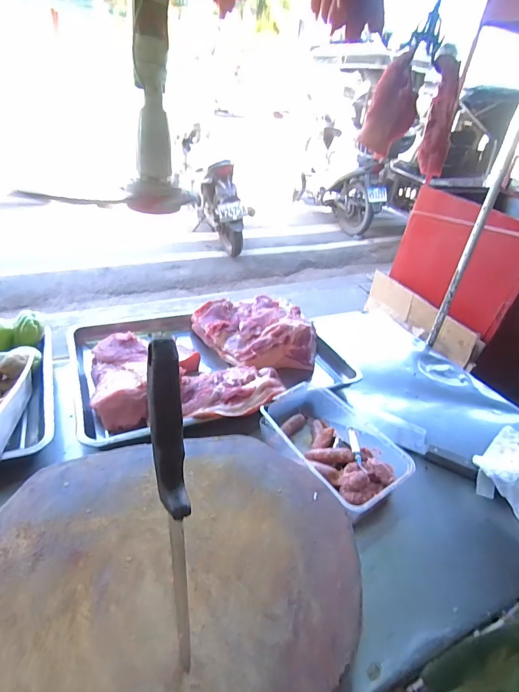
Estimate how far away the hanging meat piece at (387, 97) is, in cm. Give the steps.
Endpoints: (411, 49), (374, 156)
True span ≈ 20.4 cm
Apparent span = √((411 − 374)² + (156 − 49)²) = 113 px
Focal length ≈ 390 px
Depth = focal length × true span ÷ apparent span = 390 × 20.4 ÷ 113 = 70.4 cm
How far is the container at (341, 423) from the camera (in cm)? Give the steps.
Endpoints: (281, 394), (388, 496)
True span ≈ 25.8 cm
Apparent span = √((388 − 281)² + (496 − 394)²) = 148 px
Depth = focal length × true span ÷ apparent span = 390 × 25.8 ÷ 148 = 68.0 cm
